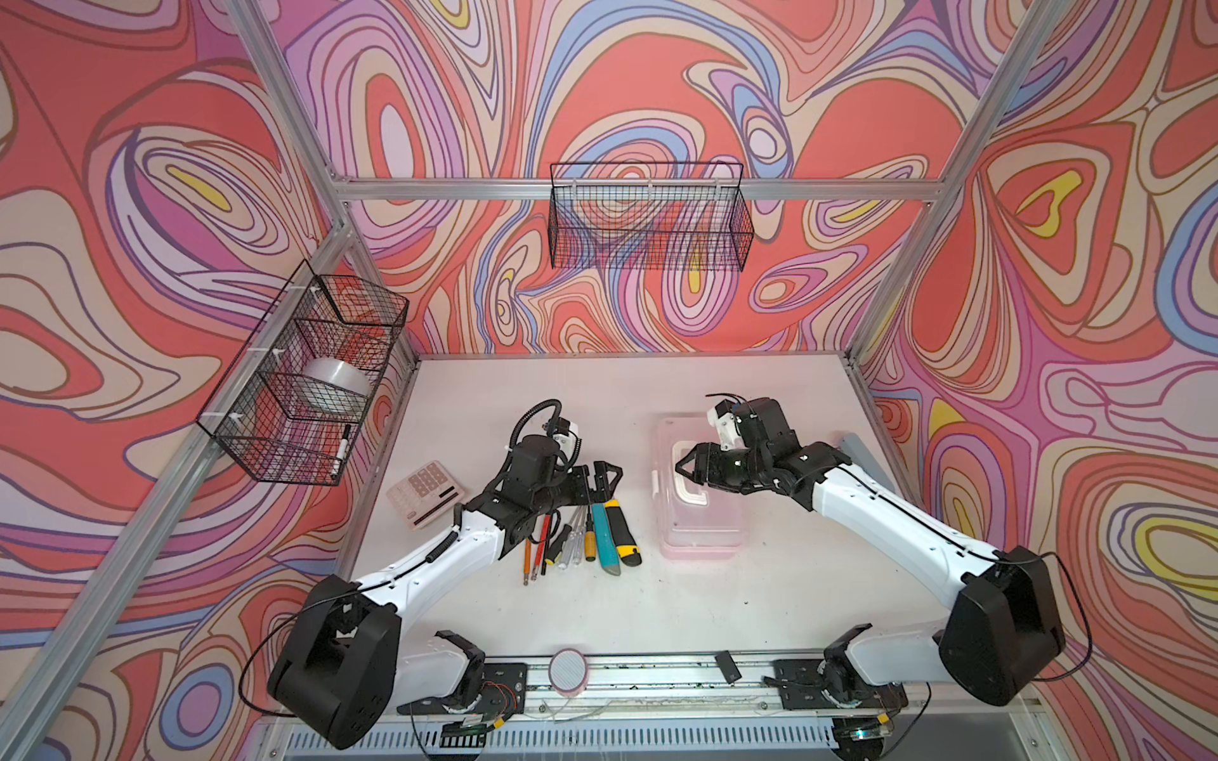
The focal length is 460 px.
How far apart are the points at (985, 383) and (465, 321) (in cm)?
112.1
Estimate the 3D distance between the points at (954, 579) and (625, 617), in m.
0.534
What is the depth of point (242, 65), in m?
0.728
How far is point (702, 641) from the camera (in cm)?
79.8
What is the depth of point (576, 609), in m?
0.841
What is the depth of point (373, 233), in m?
1.003
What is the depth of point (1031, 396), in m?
0.744
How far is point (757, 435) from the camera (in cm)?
65.9
